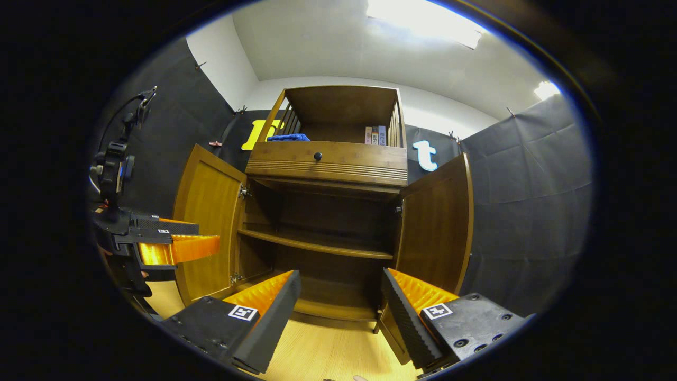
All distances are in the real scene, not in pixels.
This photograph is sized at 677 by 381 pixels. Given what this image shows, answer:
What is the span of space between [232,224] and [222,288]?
0.28 m

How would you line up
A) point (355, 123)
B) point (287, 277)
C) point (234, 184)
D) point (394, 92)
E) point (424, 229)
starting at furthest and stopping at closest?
point (355, 123), point (394, 92), point (234, 184), point (424, 229), point (287, 277)

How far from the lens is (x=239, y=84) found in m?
1.47

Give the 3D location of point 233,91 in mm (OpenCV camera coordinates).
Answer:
(-1323, -1460, 1414)

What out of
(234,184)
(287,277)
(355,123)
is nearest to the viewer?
(287,277)

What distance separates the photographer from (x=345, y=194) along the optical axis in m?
0.66

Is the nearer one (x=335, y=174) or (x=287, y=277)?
(x=287, y=277)

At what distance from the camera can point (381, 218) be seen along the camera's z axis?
0.82 metres

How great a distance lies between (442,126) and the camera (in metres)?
1.47

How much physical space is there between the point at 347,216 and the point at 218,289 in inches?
26.98

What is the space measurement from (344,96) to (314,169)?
54.1 centimetres

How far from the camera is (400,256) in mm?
413

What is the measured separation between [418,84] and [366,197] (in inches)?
87.32

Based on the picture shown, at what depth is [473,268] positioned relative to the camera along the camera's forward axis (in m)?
0.71

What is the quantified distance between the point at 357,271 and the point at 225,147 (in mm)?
1287

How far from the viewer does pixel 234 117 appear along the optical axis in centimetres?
112.5

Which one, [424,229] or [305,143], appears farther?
[305,143]

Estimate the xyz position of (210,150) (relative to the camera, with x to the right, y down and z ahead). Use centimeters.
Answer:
(-94.0, -36.8, 93.1)

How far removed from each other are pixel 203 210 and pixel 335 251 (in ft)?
1.36

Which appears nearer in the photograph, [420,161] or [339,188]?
[339,188]

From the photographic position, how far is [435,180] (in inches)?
11.85

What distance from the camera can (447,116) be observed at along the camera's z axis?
5.064 ft

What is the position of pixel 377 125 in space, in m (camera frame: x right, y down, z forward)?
(0.231, -0.477, 0.939)
